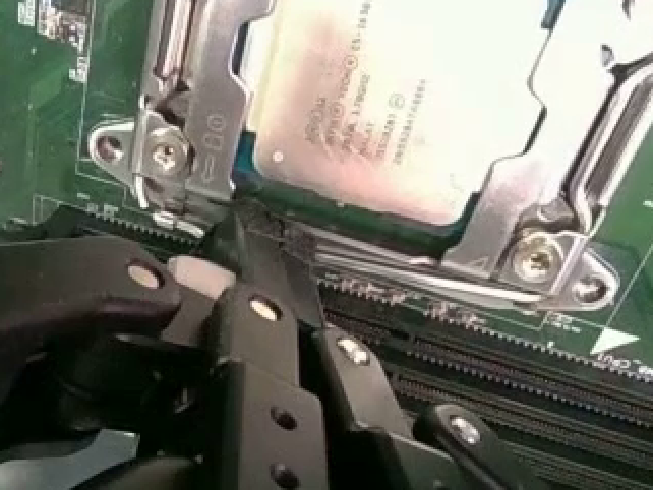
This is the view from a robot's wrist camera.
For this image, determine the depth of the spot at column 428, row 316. 16.4 centimeters
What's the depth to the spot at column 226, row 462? 7.9 centimeters
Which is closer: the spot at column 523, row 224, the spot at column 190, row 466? The spot at column 190, row 466
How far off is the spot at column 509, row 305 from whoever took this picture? 15.9 centimeters
